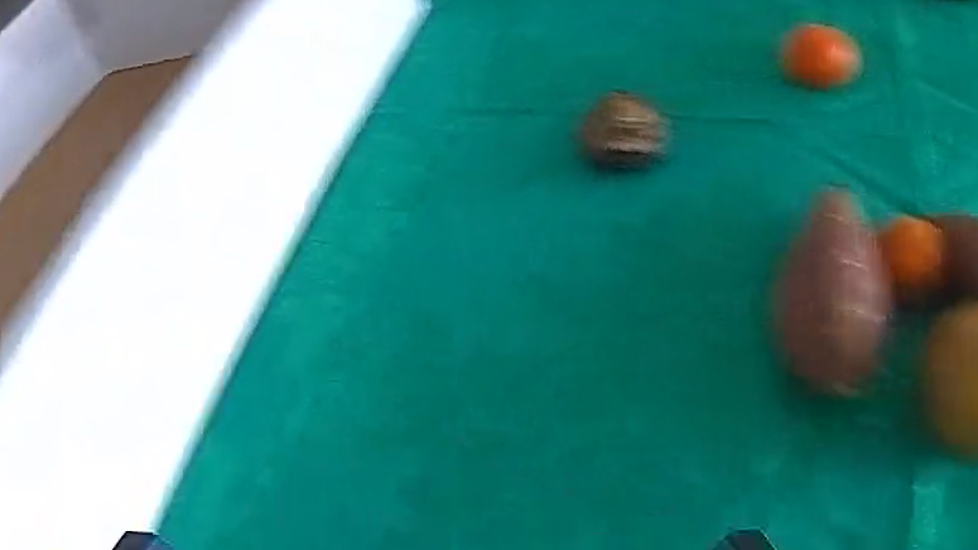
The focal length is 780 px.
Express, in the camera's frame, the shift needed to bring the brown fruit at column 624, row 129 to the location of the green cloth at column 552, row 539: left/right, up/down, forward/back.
Left by 0.044 meters, down by 0.154 meters and back by 0.080 meters

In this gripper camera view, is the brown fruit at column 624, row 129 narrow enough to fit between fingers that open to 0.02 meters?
No

